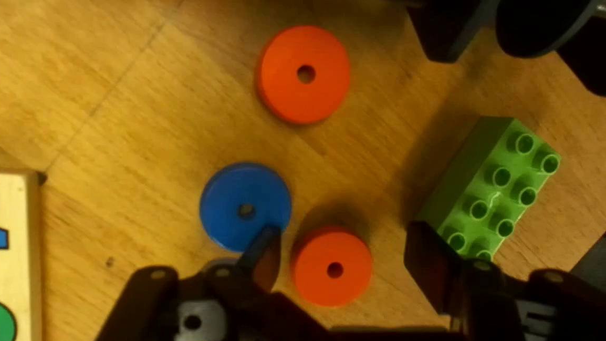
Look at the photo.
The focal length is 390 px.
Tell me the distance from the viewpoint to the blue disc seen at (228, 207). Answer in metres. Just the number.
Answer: 0.151
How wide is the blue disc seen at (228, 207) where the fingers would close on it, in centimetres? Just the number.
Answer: 3.7
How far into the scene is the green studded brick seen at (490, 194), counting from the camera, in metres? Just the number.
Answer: 0.153
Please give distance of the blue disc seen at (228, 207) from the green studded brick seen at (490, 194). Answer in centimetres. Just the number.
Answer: 10.4
